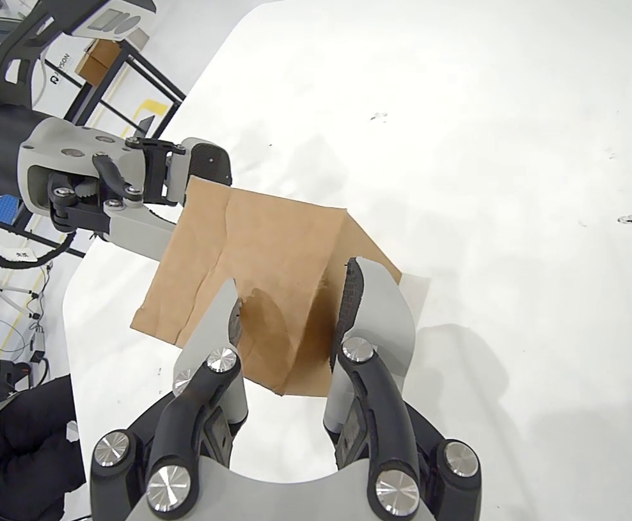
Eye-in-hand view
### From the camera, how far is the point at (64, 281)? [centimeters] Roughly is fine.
232 cm

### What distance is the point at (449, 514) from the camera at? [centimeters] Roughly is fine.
6 cm

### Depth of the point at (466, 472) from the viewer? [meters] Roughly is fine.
0.07 m

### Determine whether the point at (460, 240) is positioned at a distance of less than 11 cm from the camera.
no

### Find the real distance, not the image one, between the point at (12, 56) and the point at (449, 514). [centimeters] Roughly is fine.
28 cm

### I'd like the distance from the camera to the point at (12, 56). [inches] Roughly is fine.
6 in

